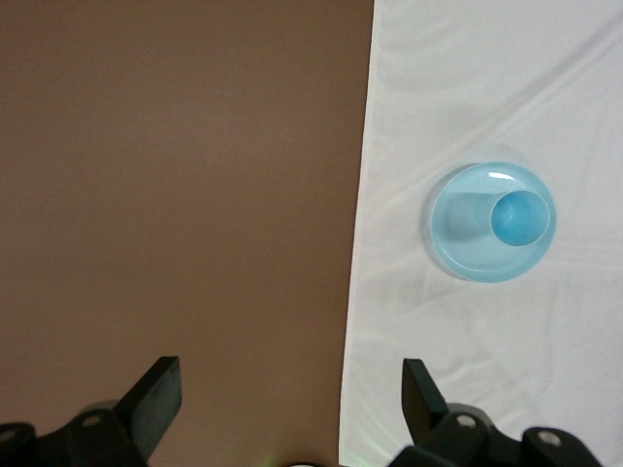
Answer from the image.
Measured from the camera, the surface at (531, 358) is 0.606 m away.
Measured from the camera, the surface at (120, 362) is 0.663 m away.
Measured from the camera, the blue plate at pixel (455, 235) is 0.580 m away.
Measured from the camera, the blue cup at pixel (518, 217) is 0.528 m away.
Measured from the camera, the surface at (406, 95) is 0.555 m away.
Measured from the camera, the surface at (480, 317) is 0.601 m away.
